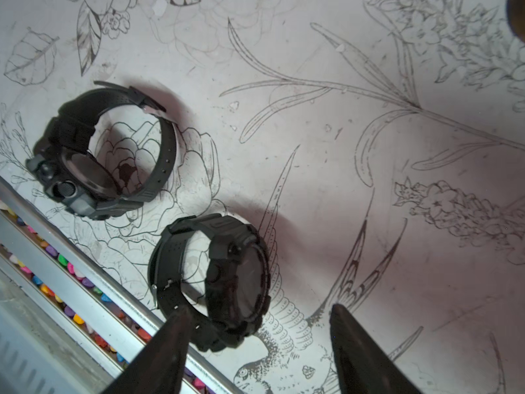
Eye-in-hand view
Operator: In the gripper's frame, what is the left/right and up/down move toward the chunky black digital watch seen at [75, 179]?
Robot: 4.2 inches left / 1.5 inches up.
